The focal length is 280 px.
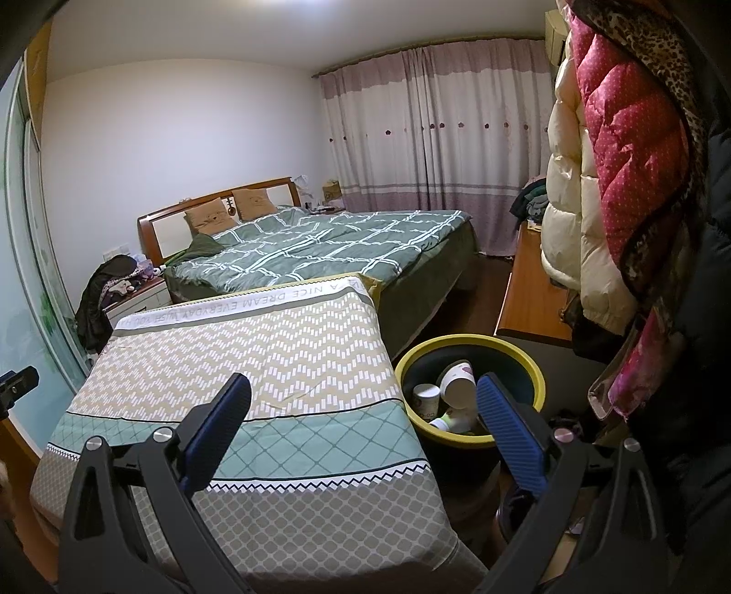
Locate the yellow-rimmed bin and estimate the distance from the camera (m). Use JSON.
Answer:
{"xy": [471, 343], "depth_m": 0.473}

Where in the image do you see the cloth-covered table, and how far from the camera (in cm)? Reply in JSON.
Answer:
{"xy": [256, 366], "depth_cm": 39.3}

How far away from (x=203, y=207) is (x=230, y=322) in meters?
2.296

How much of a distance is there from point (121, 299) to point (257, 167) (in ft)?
6.710

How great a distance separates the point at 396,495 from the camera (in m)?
0.201

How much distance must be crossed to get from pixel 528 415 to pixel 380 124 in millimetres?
3570

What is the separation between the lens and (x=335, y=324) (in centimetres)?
48.1

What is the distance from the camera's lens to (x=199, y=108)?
201.3 cm

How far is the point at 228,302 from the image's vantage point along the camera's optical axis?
57.5 cm

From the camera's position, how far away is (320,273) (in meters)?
1.223

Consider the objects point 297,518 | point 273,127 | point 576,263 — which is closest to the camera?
point 297,518

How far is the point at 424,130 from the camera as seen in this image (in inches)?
106.41

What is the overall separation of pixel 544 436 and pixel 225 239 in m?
2.469

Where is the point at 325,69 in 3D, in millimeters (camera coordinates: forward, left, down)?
(2881, 510, -3139)

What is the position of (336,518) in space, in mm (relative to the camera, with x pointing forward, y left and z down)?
(185, 23, 188)

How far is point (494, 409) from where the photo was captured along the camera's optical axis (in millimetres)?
93

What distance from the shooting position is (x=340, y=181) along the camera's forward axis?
3544mm

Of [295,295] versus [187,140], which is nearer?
[295,295]
